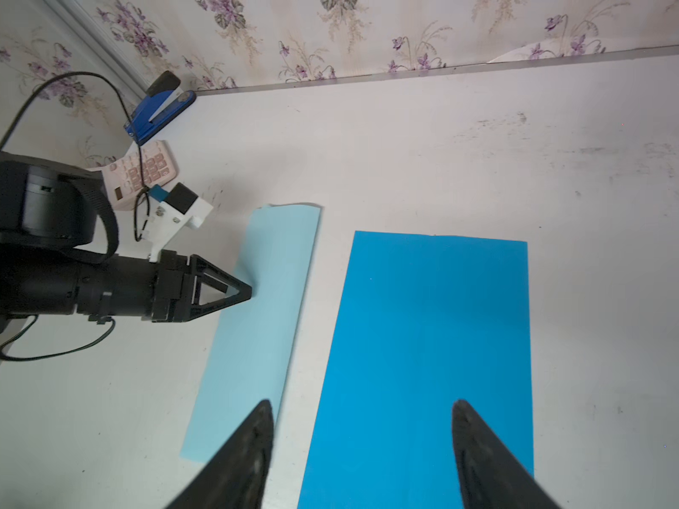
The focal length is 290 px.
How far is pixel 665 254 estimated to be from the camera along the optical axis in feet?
0.901

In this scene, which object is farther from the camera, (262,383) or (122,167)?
(122,167)

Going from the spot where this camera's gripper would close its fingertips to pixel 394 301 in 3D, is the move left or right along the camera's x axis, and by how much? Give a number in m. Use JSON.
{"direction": "right", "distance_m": 0.061}

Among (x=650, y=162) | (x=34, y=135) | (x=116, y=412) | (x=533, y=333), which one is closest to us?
(x=533, y=333)

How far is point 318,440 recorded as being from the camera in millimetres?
305

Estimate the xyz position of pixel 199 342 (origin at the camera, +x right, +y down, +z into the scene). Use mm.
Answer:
(-186, 109, 397)

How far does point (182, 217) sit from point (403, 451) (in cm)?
32.3

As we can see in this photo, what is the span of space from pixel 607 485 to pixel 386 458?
0.185 meters

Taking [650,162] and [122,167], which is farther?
[122,167]

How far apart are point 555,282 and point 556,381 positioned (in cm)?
9.5

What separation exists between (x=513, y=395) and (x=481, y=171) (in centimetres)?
25.8

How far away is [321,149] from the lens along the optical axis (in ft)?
1.561

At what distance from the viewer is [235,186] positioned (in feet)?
1.632

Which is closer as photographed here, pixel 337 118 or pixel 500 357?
pixel 500 357

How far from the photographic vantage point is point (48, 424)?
417mm

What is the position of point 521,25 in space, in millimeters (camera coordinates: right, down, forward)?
(292, -342, 436)

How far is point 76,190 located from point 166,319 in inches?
5.15

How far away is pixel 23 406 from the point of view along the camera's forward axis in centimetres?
44.2

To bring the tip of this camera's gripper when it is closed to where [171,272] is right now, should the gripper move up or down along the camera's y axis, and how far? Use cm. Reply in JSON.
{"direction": "up", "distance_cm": 3.3}

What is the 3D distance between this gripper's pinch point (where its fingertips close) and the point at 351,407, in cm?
23.7

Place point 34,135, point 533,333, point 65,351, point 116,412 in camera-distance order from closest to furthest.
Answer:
point 533,333 < point 116,412 < point 65,351 < point 34,135

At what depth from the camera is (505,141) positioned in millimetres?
383

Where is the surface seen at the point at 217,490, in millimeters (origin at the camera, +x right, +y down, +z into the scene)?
(-27, 49, 65)

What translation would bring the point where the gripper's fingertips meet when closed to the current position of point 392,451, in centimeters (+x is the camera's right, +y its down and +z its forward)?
(4.7, 13.2, 18.6)

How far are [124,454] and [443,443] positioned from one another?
1.239 ft

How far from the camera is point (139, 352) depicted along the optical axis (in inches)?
16.47

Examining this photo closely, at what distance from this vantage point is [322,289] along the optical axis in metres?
0.373
